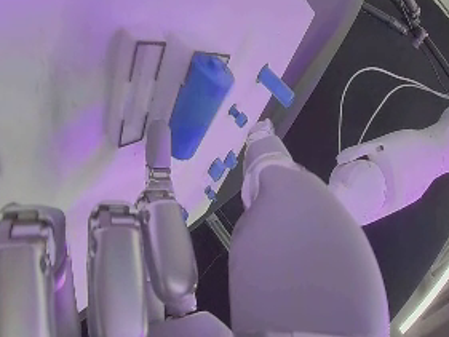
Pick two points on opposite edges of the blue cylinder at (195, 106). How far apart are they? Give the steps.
True span ≈ 2.5 cm
Opposite edges: (176, 99), (215, 114)
Span in the image = √((215 − 176)² + (114 − 99)²) = 42 px
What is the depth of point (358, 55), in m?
0.527
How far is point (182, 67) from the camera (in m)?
0.117
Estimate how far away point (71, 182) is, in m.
0.126
